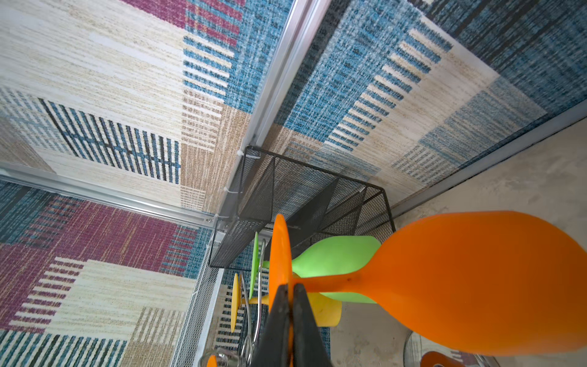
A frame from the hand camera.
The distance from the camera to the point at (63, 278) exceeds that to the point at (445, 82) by 18.1 cm.
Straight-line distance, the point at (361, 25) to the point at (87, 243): 73.3 cm.
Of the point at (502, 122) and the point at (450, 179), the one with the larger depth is the point at (450, 179).
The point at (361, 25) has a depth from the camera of 24.9 cm.
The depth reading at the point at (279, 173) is 47.6 cm.
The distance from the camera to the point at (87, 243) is 52.1 cm.
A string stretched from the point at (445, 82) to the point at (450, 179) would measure 20.3 cm.
